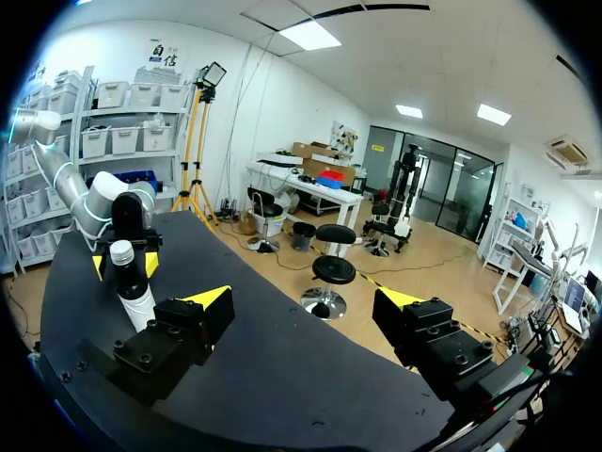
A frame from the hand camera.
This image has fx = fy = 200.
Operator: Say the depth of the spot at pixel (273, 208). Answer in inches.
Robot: 76 inches
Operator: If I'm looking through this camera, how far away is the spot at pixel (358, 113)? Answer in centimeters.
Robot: 435 centimeters
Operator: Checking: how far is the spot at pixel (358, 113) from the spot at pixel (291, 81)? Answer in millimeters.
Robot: 2397 millimeters
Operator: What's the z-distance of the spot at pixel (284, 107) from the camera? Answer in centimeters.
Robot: 275 centimeters
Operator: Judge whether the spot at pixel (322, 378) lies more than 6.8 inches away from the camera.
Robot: yes
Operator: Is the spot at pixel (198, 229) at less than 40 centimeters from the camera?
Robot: no
